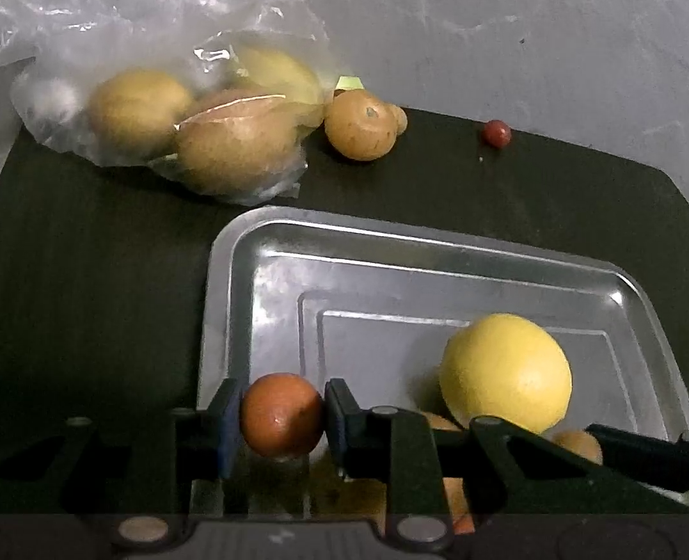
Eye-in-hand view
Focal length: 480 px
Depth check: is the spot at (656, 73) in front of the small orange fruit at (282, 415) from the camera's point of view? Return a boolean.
False

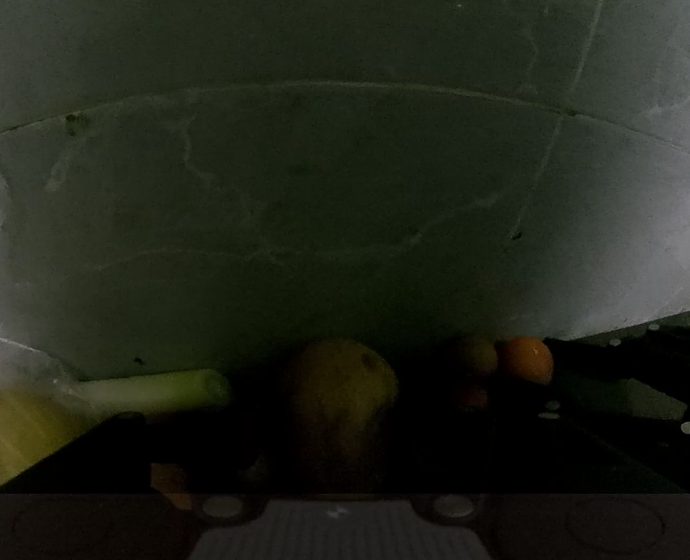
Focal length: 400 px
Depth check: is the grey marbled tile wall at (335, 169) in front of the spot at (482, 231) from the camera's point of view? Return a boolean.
True

